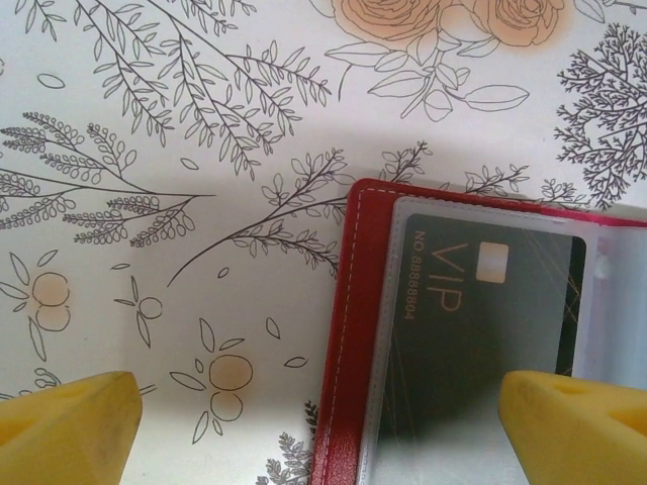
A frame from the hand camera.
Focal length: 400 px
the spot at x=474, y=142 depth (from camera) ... 12 cm
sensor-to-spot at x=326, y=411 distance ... 12 cm
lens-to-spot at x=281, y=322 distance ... 12 cm
